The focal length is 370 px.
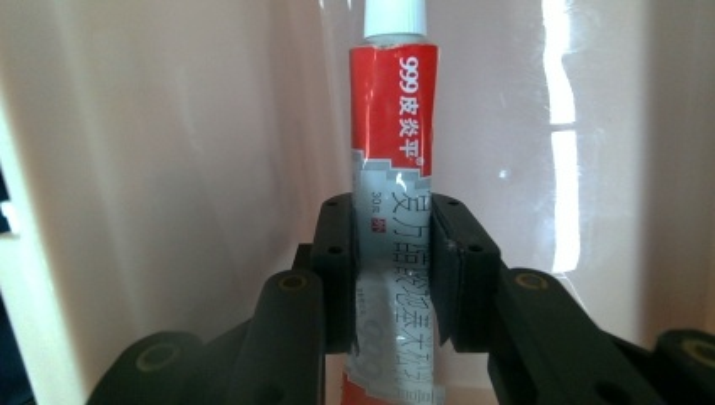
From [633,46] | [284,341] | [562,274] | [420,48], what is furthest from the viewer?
[562,274]

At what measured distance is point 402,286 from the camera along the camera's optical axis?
94 mm

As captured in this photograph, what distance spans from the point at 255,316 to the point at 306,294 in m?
0.010

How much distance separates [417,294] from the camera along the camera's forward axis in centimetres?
9.4

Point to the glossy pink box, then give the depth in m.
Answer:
(560, 152), 0.147 m

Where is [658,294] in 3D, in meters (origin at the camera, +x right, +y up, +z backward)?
(0.123, -0.038, -0.148)

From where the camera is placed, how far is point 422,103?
8.8cm

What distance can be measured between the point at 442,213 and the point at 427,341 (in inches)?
1.32

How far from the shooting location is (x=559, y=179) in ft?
0.489

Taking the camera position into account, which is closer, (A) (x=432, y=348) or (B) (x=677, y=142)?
(A) (x=432, y=348)

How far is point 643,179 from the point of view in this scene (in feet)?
0.464

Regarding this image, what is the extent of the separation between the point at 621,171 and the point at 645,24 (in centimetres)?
5.3

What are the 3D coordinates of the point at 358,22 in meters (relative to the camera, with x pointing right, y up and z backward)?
(0.001, 0.078, -0.158)

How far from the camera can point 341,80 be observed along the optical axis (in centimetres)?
16.2

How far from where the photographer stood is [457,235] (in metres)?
0.082

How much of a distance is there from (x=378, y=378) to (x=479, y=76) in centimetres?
11.9

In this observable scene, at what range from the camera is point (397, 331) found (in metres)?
0.095

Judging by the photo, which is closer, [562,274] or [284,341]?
[284,341]

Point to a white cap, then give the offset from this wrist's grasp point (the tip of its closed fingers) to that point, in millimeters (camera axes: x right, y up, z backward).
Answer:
(395, 17), offset (0, 50, 26)
